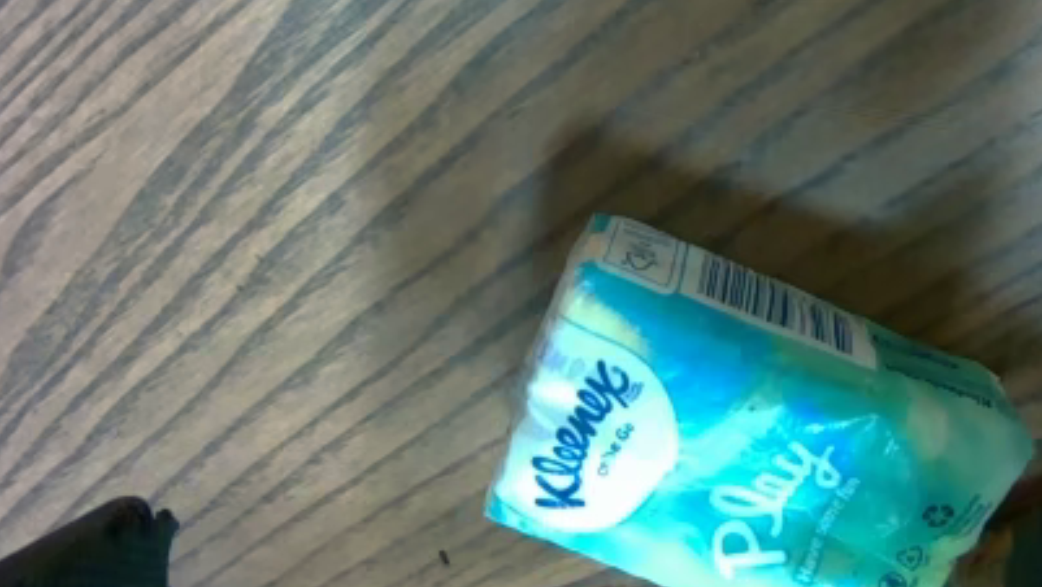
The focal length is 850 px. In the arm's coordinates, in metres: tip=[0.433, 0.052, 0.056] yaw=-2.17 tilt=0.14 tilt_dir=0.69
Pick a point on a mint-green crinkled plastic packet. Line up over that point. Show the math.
Mint-green crinkled plastic packet: pixel (762, 453)
Where the gripper would land: (639, 384)
Error right in the image ≈ 0.019 m
Error up in the image ≈ -0.010 m
Image right, in the arm's axes = (cos(yaw), sin(yaw)) = (cos(-2.17), sin(-2.17)) = (-0.564, -0.826)
Image up, in the arm's axes = (-sin(yaw), cos(yaw)) = (0.826, -0.564)
Move = error right × image right + error up × image up = 0.019 × (-0.564, -0.826) + (-0.010) × (0.826, -0.564) = (-0.019, -0.010) m
Target = tip + move = (0.433, 0.052) + (-0.019, -0.010) = (0.414, 0.042) m
Distance to move = √((-0.019)² + (-0.010)²) = 0.021 m
Lined up to begin with (within 0.02 m)? 0.021 ≥ 0.02, so no
